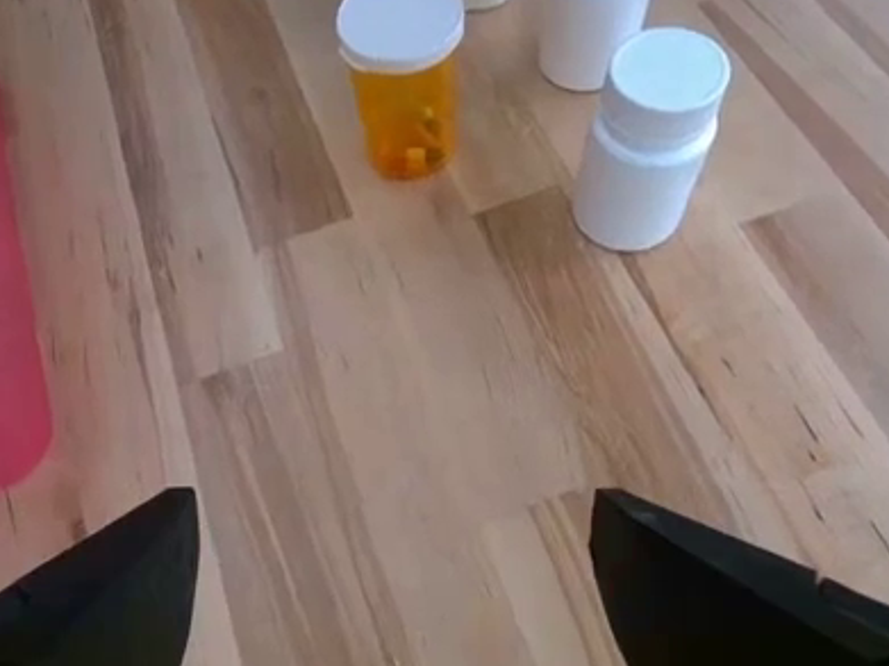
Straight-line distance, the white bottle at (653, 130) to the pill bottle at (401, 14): 96 millimeters.
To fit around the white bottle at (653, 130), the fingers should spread 37 millimeters.
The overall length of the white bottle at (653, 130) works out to 75 millimeters.
